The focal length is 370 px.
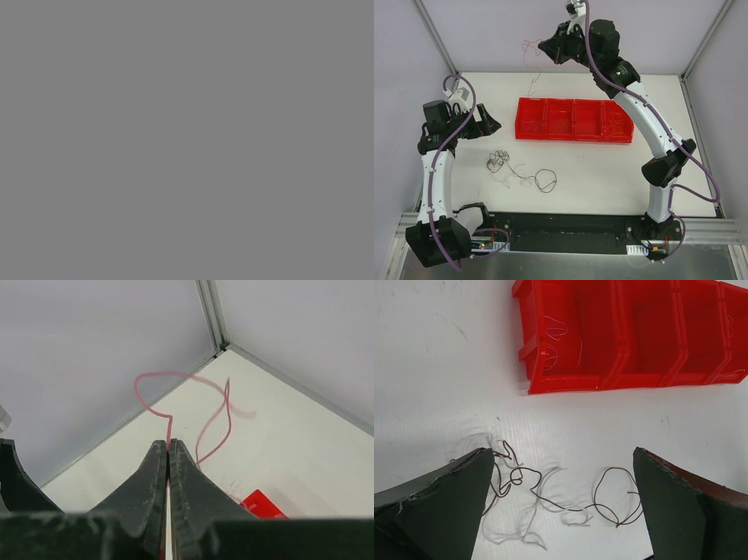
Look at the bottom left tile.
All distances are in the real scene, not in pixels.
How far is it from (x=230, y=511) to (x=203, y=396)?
2.317ft

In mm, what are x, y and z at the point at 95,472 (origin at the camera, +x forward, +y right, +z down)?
(728, -182, 103)

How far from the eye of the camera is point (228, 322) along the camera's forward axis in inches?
32.20

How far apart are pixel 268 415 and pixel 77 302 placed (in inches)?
16.14

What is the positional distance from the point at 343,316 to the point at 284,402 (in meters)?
0.220

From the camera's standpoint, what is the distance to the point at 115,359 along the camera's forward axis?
0.749 m

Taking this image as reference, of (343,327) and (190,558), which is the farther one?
(343,327)

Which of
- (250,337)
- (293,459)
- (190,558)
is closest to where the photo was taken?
(190,558)

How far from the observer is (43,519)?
33 millimetres

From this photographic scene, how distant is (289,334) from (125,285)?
0.317m

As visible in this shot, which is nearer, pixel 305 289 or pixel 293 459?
pixel 305 289

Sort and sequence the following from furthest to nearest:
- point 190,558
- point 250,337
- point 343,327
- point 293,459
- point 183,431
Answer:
point 250,337 → point 183,431 → point 293,459 → point 343,327 → point 190,558

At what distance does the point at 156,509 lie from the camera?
0.079m

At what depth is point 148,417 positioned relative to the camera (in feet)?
2.565

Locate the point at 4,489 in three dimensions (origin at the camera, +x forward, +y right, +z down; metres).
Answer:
(0.423, -0.213, 0.081)

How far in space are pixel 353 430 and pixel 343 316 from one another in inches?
8.22

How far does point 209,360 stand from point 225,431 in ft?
0.710

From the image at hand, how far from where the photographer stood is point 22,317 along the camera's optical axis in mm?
592

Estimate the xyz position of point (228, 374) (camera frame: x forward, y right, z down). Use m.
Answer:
(0.798, 0.091, -0.099)

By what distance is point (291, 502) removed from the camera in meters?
0.592

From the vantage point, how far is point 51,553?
1.23 inches

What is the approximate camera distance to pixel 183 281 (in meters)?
0.755

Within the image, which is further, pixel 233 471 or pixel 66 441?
pixel 66 441
